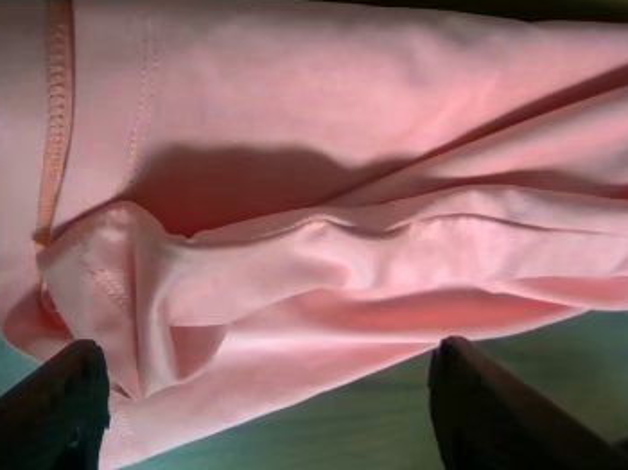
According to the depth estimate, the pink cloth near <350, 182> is nineteen centimetres from the camera.
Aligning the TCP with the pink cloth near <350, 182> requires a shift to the right.
